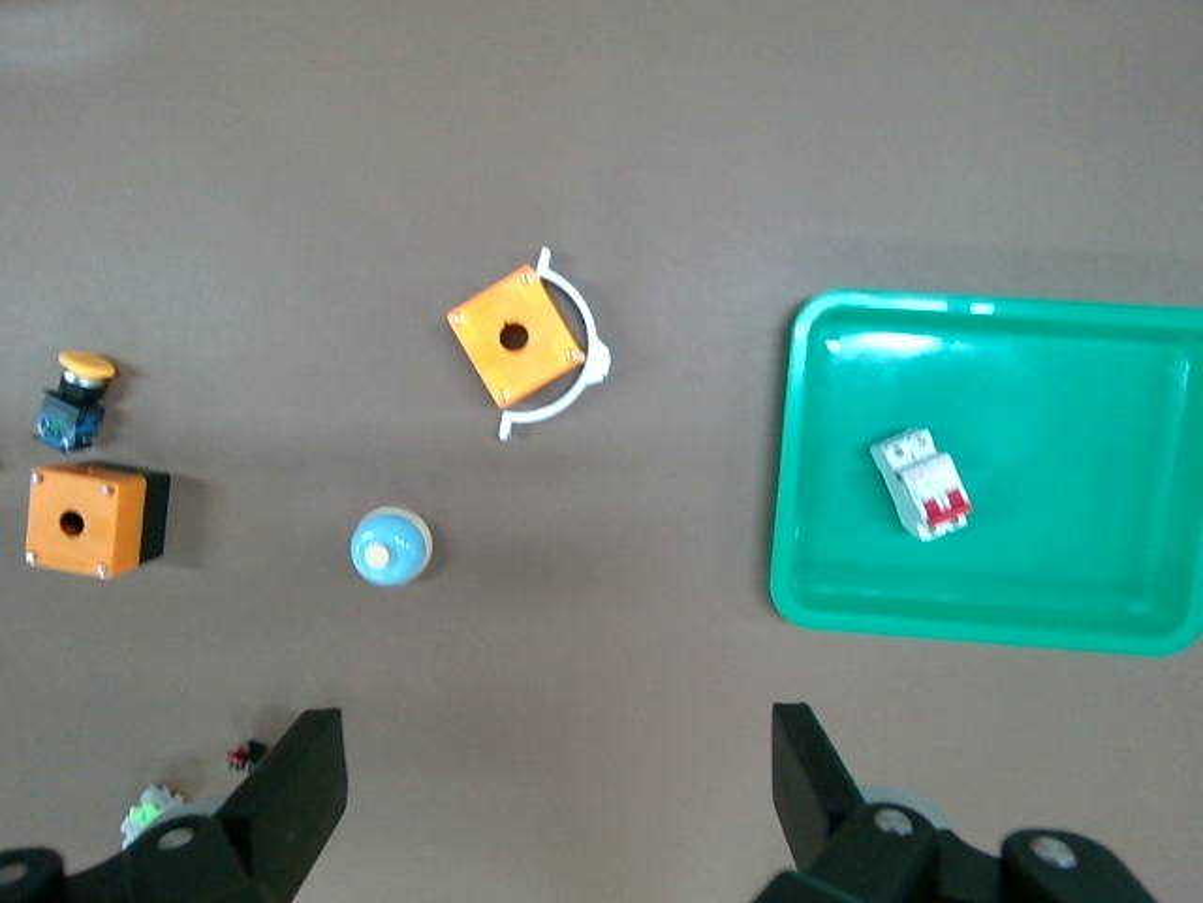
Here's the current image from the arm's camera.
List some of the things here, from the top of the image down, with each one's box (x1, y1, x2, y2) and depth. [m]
- white curved plastic part: [498, 246, 611, 440]; 0.568 m
- yellow push button switch: [447, 265, 585, 408]; 0.532 m
- green plastic tray: [771, 290, 1203, 655]; 0.563 m
- white circuit breaker: [870, 429, 972, 542]; 0.513 m
- orange square box: [26, 463, 169, 579]; 0.562 m
- blue round knob: [350, 508, 432, 587]; 0.578 m

